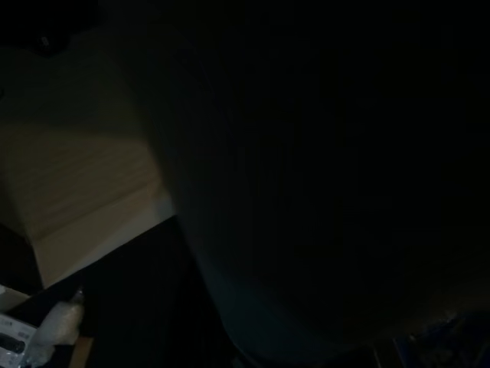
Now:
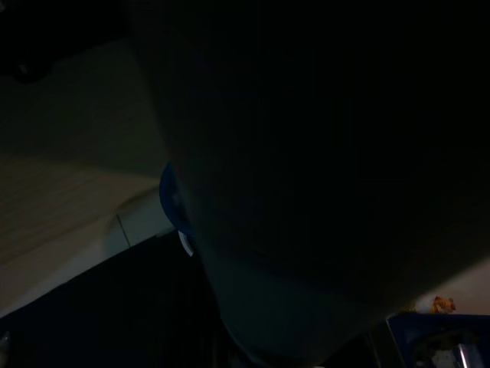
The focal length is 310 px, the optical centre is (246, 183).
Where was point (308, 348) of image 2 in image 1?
out of view
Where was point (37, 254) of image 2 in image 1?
[92, 218]
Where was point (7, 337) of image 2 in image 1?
[81, 291]
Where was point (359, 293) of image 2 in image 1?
out of view
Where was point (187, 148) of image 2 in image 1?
out of view
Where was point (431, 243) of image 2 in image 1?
out of view
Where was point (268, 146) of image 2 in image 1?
out of view
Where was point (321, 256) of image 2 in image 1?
out of view
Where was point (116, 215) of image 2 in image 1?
[164, 180]
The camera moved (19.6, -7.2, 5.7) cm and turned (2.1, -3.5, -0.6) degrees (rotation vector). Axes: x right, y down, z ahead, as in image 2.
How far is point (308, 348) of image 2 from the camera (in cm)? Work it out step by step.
In image 1: out of view, so can't triangulate
Depth by eye ≈ 7.0 cm
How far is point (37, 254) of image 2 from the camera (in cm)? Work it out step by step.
In image 1: (92, 218)
Lens distortion: small
Without the rotation = (92, 218) rotated by (-2.1, 3.5, 0.6) degrees = (114, 227)
Parallax in x = 114 − 37 = 77 px
Pixels from centre = 114 − 246 = -132 px
Depth = (focal length × move right − pixels from centre × move ahead) ÷ parallax = (310 × 19.6 − (-132) × 5.7) ÷ 77 = (6076 − (-752.4)) ÷ 77 = 6828.4 ÷ 77 = 88.7 cm
